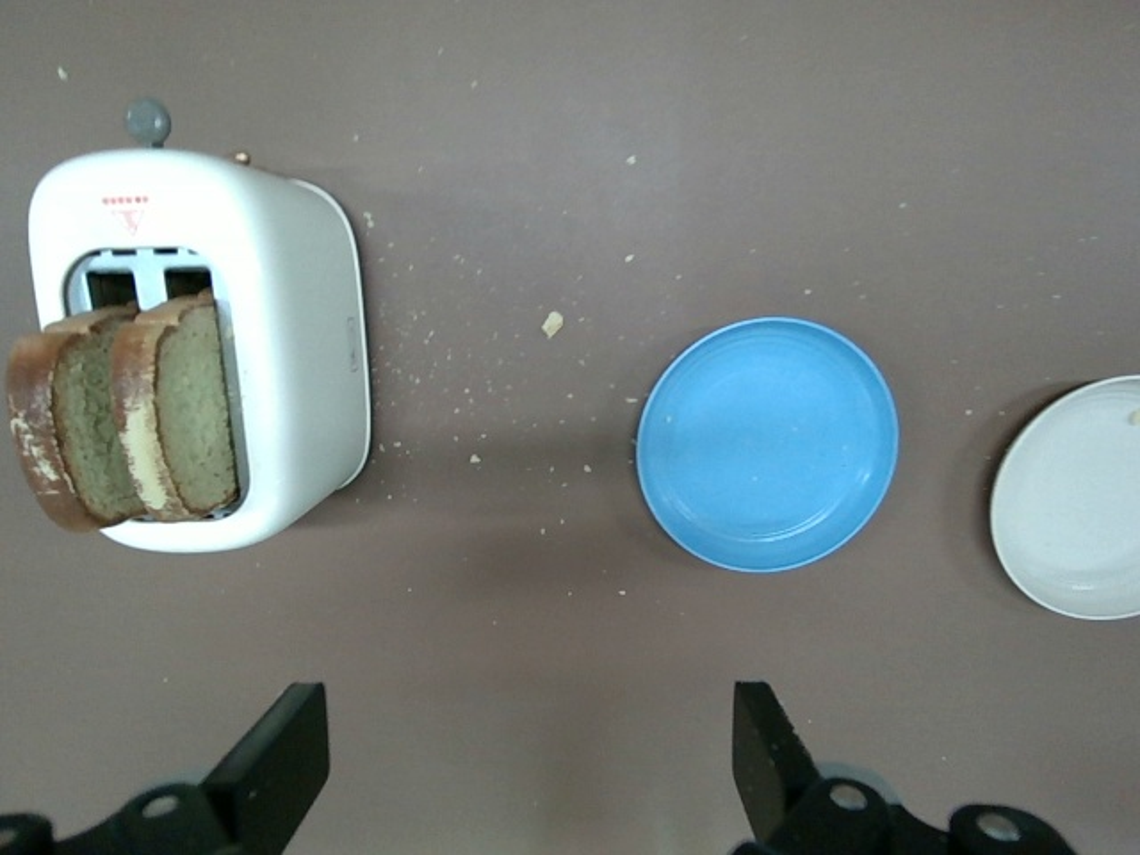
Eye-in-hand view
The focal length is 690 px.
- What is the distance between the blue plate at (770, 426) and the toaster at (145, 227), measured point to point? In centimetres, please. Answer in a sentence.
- The blue plate at (770, 426) and the toaster at (145, 227) are 43.1 cm apart.
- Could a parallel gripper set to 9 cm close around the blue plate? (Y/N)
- N
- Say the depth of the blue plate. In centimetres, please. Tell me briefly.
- The camera depth at the blue plate is 53.9 cm.
